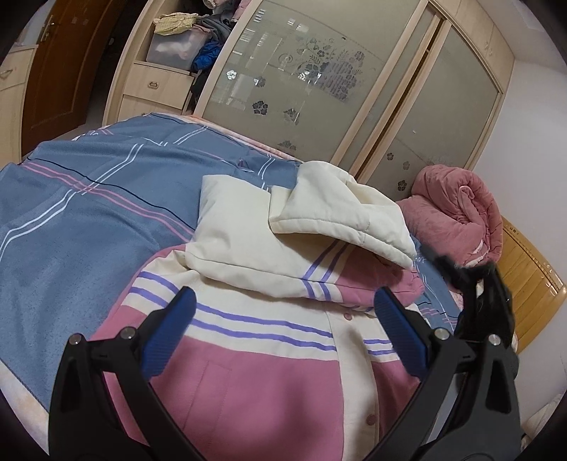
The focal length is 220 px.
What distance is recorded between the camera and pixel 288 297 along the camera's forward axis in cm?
27.0

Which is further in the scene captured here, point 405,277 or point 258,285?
point 405,277

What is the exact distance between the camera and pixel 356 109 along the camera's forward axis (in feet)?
3.214

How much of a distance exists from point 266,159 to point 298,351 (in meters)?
0.612

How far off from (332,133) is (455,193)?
68.6 cm

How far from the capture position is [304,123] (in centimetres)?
101.8

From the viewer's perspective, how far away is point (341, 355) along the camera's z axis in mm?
226

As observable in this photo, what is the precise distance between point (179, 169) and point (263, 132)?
2.434ft

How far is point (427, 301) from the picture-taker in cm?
46.9

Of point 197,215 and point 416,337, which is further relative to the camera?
point 197,215

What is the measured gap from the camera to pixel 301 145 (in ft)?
3.555

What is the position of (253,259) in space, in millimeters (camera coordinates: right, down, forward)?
(-34, 37, 241)

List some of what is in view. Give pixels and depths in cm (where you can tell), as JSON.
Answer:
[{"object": "sleeve", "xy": [236, 227], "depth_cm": 26.1}, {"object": "blue striped bedsheet", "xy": [89, 213]}, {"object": "rolled pink quilt", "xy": [457, 213], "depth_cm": 78.5}]

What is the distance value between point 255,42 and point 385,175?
3.407ft

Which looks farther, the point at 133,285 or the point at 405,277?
the point at 405,277

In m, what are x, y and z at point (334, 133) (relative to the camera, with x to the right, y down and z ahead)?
(0.263, -0.483, 1.053)

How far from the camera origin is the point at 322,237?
0.311 metres

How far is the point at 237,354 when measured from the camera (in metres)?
0.170
